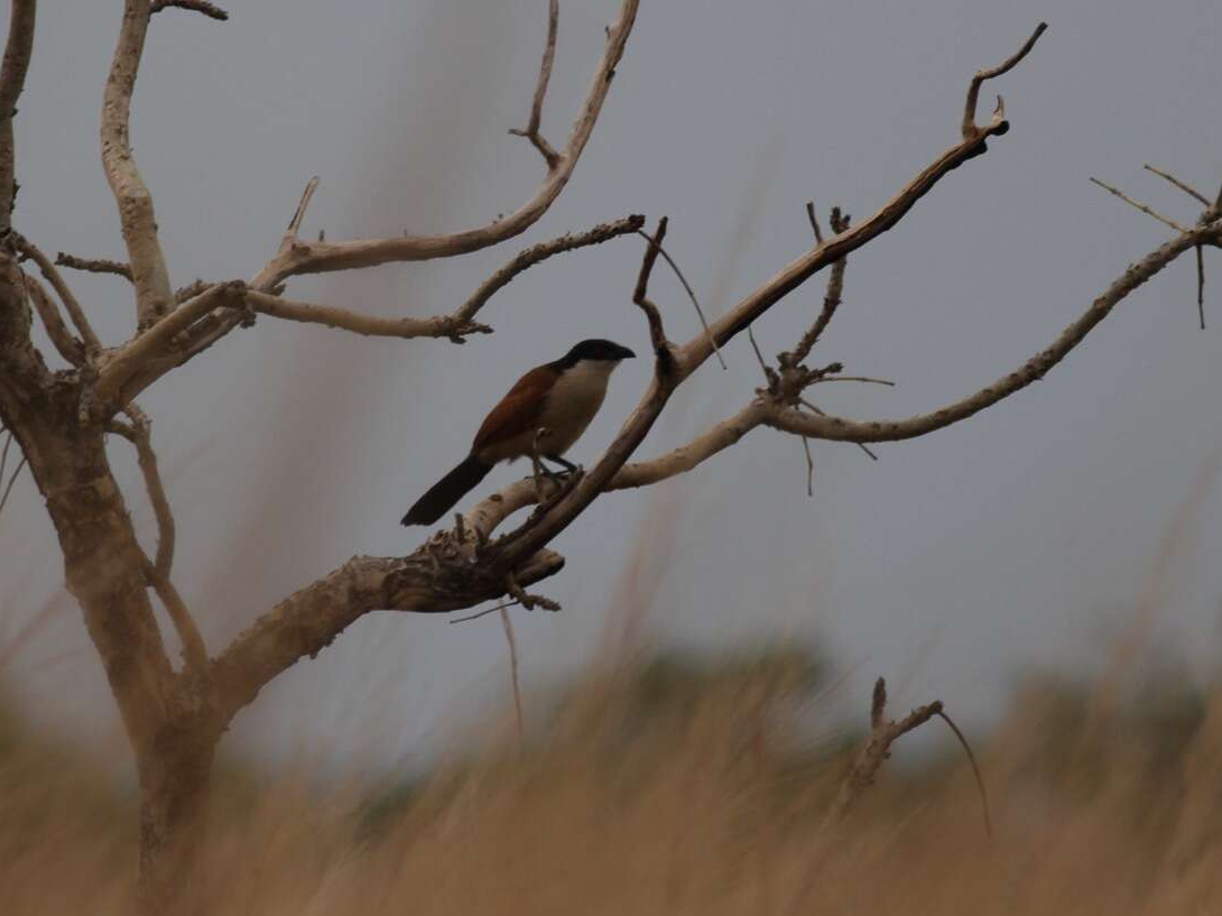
closest to cam between the tree branch at (725,333) and the spot at (83,804)?
=> spot at (83,804)
From the camera, how far is the curved branch at (861,429)? Use meters. Round it.
=> 2.9
camera to the bird at (529,423) distance pls
Use meters. Round it.
=> 3.4
